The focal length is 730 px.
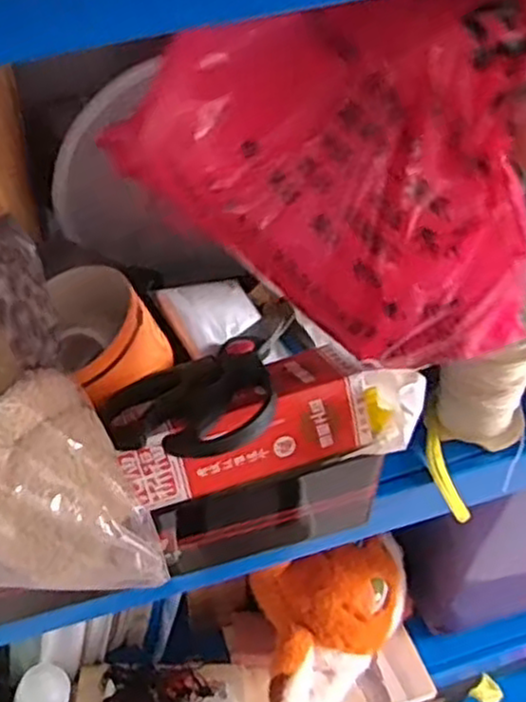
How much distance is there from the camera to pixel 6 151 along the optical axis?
0.490 meters

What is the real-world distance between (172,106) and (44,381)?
146 millimetres

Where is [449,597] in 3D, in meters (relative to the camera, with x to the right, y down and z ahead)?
(0.206, 0.274, 0.808)

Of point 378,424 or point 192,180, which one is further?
point 378,424

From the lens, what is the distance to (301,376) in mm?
410

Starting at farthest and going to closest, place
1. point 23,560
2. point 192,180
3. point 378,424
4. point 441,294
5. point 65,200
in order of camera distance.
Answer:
point 65,200, point 378,424, point 192,180, point 441,294, point 23,560

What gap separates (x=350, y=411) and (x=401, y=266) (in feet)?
0.342

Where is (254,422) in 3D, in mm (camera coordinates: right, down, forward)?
(-4, 36, 363)

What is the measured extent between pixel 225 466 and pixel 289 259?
0.116 meters

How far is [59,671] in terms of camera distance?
0.701 metres

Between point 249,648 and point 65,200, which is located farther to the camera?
point 249,648

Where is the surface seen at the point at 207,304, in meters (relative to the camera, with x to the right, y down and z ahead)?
(-0.036, -0.029, 0.474)

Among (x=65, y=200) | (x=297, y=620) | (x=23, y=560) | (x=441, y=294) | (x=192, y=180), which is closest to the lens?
(x=23, y=560)

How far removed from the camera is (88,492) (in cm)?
29.6

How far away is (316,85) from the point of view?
0.329 metres

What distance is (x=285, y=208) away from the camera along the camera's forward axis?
0.343 metres

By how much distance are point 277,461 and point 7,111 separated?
0.298 metres

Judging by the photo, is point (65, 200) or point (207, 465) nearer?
point (207, 465)

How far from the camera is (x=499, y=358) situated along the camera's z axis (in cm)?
45.5

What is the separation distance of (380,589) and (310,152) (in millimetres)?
529

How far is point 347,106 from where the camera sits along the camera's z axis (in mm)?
324

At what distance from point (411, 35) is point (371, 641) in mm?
593

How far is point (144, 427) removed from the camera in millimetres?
364
